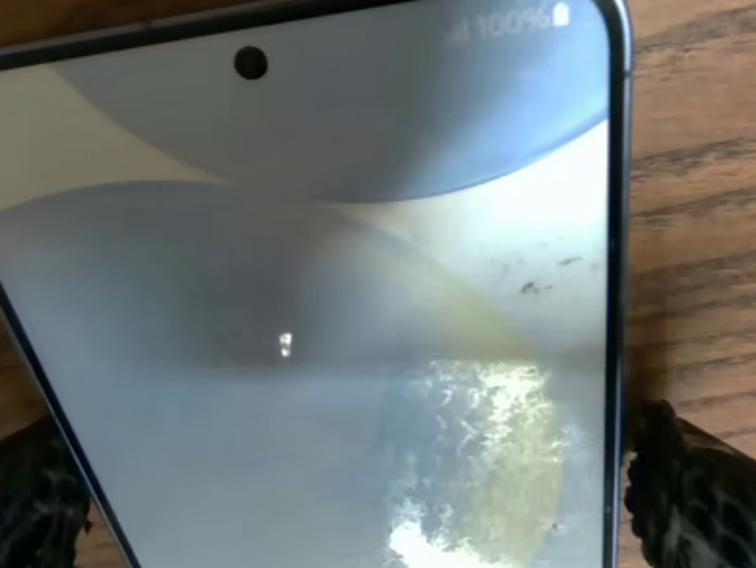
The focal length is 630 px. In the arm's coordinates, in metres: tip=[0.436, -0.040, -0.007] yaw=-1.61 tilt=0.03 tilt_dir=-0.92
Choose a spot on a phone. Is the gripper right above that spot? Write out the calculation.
Phone: at (282, 190)
Where the gripper would land: (361, 443)
Gap right in the picture: about -0.010 m
Gap up in the picture: about 0.043 m
Picture right, in the arm's axes = (cos(yaw), sin(yaw)) = (cos(-1.61), sin(-1.61)) = (-0.039, -0.999)
Picture up, in the arm's axes = (-sin(yaw), cos(yaw)) = (0.999, -0.039)
Move = gap right * picture right + gap up * picture up = -0.010 * (-0.039, -0.999) + 0.043 * (0.999, -0.039) = (0.043, 0.008) m
Target = tip + move = (0.436, -0.040) + (0.043, 0.008) = (0.479, -0.032) m
Distance to move = sqrt(0.043^2 + 0.008^2) = 0.044 m
Lined up (within 0.02 m)? 0.044 >= 0.02, so no
